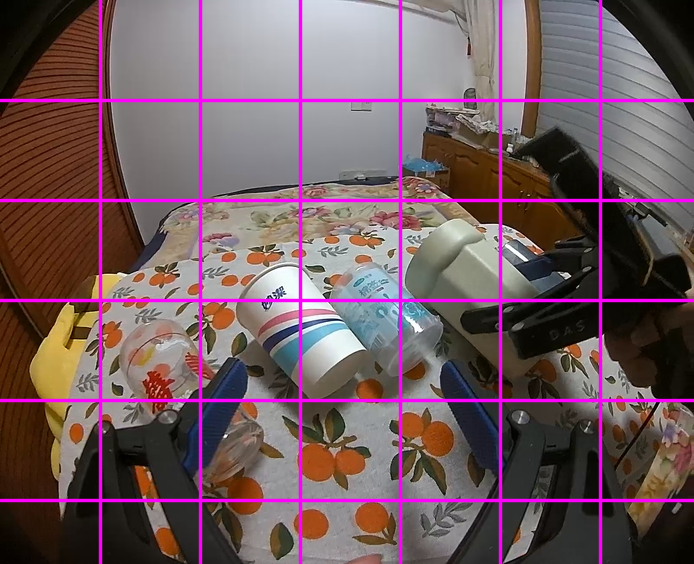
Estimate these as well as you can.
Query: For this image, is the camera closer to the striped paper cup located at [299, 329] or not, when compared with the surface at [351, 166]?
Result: yes
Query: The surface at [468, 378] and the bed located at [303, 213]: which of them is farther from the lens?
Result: the bed located at [303, 213]
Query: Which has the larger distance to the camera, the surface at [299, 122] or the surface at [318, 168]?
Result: the surface at [318, 168]
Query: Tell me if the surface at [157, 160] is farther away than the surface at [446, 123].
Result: no
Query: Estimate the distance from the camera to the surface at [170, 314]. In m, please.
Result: 0.24m
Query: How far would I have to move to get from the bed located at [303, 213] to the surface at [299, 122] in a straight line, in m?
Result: 1.15m
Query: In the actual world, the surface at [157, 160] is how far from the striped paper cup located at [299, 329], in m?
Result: 2.16m
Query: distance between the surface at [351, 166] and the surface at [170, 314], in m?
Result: 2.10m
